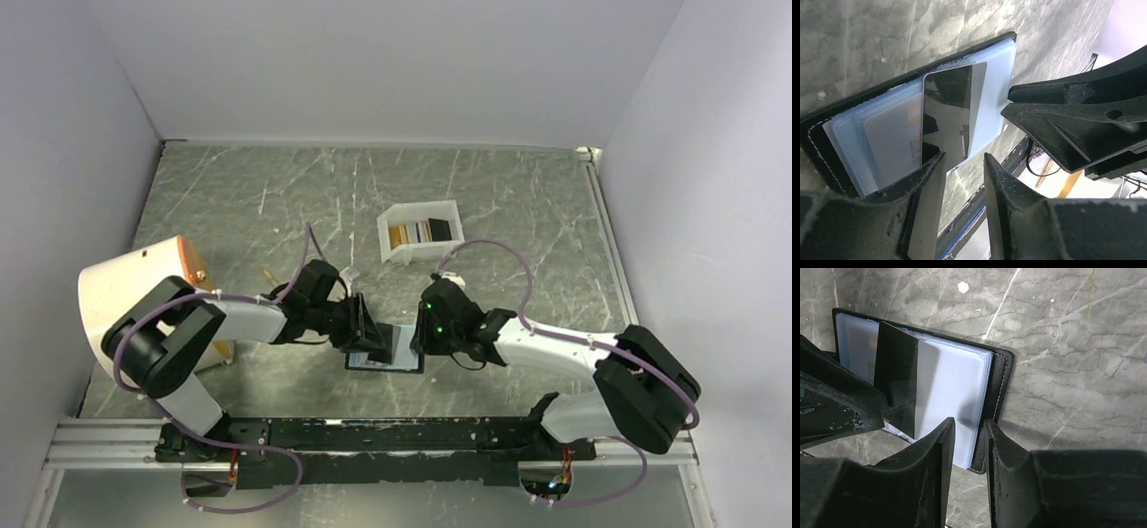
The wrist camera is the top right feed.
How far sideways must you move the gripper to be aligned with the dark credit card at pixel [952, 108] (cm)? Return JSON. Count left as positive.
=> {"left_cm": 1.5}
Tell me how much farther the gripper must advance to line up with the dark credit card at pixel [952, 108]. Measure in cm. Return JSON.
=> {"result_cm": 1.7}
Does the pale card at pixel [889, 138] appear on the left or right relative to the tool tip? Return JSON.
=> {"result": "left"}
